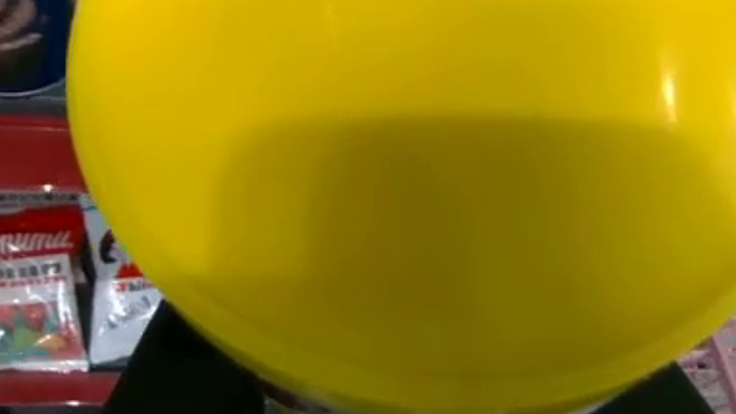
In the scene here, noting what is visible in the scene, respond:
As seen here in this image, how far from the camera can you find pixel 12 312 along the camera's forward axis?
2.086 ft

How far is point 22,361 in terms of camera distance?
24.71 inches

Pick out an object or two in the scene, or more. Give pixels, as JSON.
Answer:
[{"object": "yellow lid", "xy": [434, 112]}]

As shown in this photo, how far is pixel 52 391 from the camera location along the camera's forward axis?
647mm

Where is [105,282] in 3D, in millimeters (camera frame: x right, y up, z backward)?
(-276, -79, -659)

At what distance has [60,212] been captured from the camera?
2.221ft

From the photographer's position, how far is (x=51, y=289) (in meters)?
0.646

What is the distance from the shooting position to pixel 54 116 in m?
0.301

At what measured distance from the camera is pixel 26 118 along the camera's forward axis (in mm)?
297

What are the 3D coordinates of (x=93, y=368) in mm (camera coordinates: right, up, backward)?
(-281, -165, -644)

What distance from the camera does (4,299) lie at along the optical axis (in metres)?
0.637
